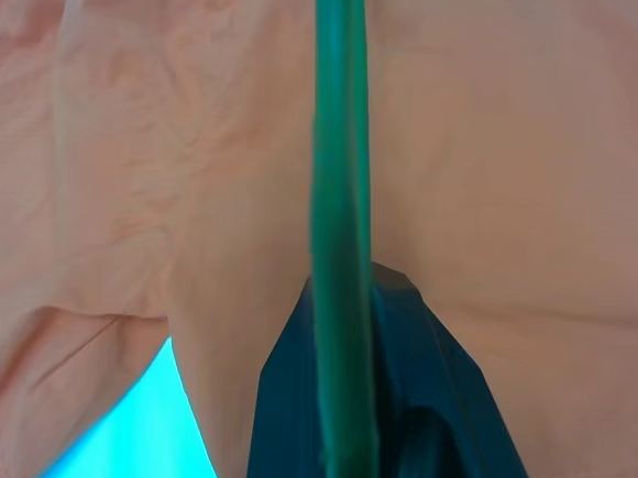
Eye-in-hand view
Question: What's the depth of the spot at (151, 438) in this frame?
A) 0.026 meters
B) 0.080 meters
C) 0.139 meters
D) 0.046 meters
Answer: C

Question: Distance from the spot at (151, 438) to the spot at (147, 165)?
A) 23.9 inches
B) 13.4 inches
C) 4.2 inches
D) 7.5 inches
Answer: C

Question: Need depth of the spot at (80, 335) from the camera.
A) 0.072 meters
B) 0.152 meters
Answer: B

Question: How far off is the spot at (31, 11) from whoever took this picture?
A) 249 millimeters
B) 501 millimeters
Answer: A

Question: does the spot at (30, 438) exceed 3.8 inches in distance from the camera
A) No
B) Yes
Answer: B

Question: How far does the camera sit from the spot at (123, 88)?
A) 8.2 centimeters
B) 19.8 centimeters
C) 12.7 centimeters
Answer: B

